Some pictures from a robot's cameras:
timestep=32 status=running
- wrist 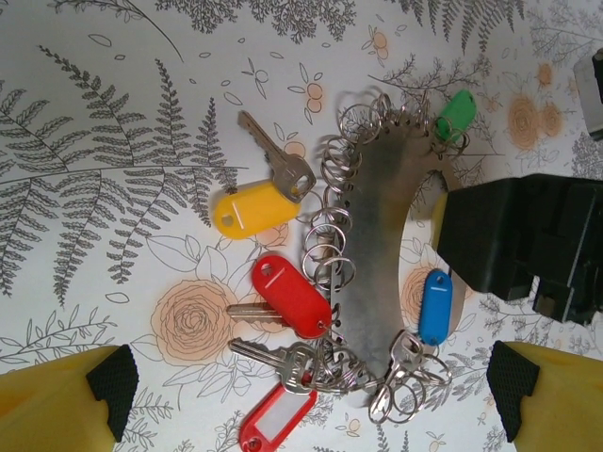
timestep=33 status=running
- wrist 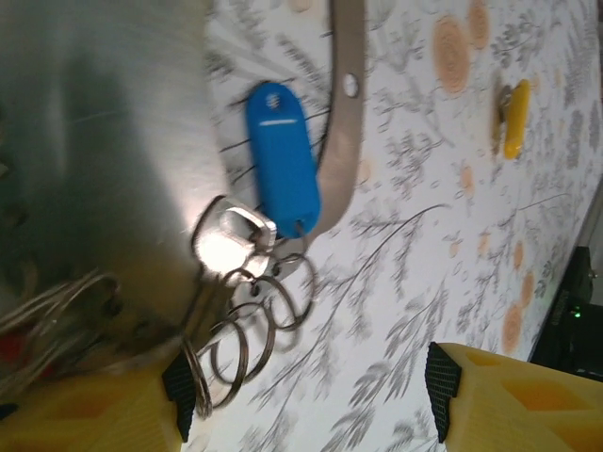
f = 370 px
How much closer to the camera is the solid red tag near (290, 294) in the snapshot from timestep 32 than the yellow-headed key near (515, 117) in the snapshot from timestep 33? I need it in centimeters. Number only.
4
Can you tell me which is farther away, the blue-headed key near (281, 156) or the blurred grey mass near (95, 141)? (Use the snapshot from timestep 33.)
blue-headed key
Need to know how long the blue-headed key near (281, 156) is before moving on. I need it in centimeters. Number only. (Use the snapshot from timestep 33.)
5
